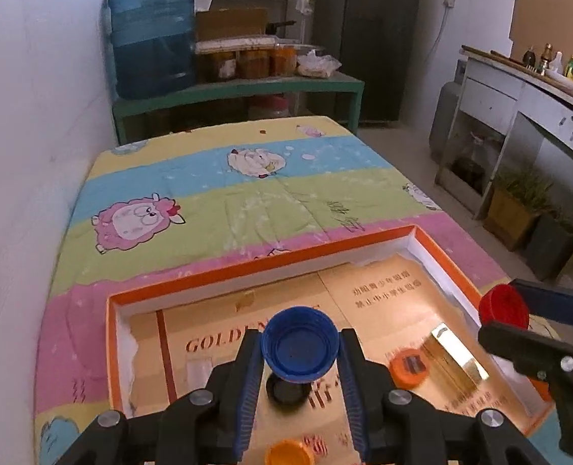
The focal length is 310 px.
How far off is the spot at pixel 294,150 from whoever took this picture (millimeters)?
That's 504 mm.
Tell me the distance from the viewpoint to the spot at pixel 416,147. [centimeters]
It's 189.0 cm away.
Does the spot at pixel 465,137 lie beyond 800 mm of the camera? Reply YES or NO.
YES
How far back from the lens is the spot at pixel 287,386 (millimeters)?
188 mm.
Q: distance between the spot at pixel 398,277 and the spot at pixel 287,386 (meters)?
About 0.157 m apart.
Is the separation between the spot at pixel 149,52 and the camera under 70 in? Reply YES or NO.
YES
